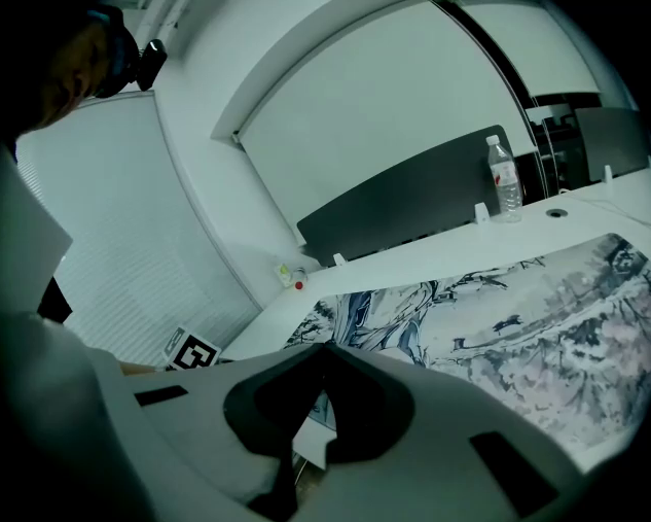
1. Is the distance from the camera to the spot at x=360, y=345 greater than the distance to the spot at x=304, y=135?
no
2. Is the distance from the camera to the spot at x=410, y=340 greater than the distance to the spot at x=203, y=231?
no
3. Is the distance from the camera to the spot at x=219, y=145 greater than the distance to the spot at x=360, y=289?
yes
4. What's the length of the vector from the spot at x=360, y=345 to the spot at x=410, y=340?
8.6cm
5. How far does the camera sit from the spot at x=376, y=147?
52.6cm
